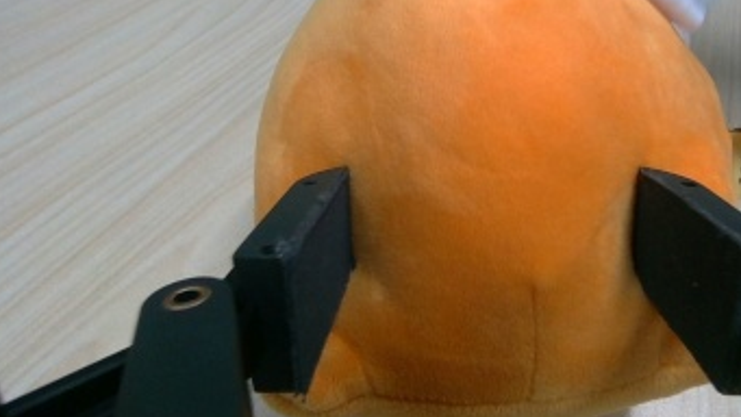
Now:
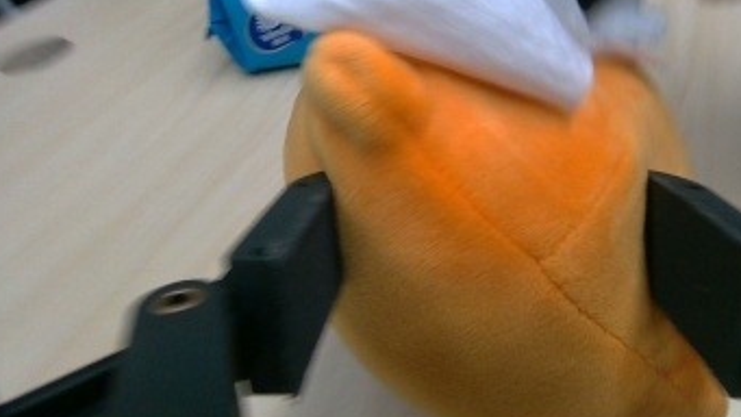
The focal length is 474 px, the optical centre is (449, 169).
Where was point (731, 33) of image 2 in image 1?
out of view
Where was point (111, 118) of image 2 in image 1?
[184, 0]
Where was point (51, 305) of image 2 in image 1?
[135, 155]
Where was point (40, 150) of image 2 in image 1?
[111, 19]
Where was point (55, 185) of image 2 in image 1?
[129, 52]
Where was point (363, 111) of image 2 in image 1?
moved
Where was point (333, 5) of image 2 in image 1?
out of view
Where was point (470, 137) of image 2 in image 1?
moved
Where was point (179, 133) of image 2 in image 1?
[256, 22]
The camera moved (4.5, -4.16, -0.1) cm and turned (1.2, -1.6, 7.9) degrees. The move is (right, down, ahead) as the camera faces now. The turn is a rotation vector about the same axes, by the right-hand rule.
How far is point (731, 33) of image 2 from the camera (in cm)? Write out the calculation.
In image 1: out of view, so can't triangulate
Depth by eye ≈ 29.8 cm
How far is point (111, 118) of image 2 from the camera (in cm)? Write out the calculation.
In image 1: (184, 0)
Lens distortion: small
With the camera's turn undone = (184, 0) rotated by (-1.2, 1.6, -7.9) degrees = (183, 50)
Shift in x = 183 - 111 = 72 px
Pixels from centre = 183 - 449 = -266 px
Depth = (focal length × move right - pixels from centre × move ahead) / shift = (474 × 4.5 - (-266) × (-0.1)) / 72 = (2133 - 26.6) / 72 = 2106.4 / 72 = 29.3 cm
